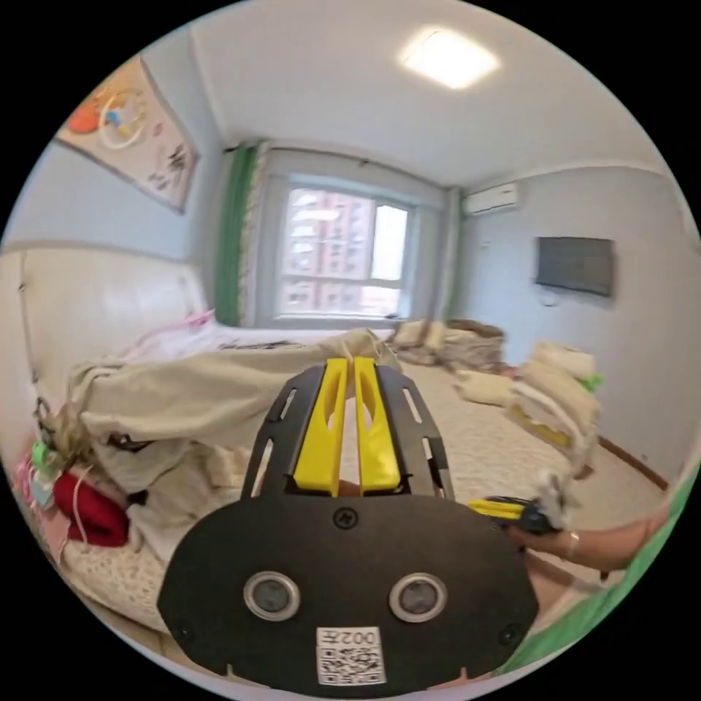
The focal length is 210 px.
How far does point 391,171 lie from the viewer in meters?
2.074

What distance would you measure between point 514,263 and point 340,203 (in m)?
2.322

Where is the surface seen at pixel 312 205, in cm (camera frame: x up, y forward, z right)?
(184.1, 209.5, -50.7)

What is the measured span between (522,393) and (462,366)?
0.429 metres

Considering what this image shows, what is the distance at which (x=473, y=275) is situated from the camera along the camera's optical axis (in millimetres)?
2578

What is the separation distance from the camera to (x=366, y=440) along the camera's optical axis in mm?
73

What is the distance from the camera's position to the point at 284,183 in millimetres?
1845

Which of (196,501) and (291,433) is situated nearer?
(291,433)

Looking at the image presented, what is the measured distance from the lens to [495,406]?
72.1 cm

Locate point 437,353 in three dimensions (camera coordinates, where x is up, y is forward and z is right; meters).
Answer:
(0.022, 1.128, 0.472)

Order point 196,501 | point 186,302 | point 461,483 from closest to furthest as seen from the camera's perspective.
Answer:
point 196,501
point 461,483
point 186,302

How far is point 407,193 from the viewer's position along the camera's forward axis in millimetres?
2233

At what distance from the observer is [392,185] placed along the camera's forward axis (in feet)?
7.019

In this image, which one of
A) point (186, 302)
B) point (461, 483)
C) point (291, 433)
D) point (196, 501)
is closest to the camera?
point (291, 433)

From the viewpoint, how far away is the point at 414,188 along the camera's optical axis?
2.227 metres

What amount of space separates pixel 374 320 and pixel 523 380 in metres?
1.919

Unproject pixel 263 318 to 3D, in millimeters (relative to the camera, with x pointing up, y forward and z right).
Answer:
(435, 2209, -1035)

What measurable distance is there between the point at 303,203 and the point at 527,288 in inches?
113.27

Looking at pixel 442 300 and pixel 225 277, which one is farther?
pixel 442 300

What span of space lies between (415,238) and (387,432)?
300.2 centimetres

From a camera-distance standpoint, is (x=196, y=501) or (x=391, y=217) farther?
(x=391, y=217)

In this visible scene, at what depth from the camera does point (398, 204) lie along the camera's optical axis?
7.791 feet

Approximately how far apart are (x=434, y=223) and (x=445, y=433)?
2.958m
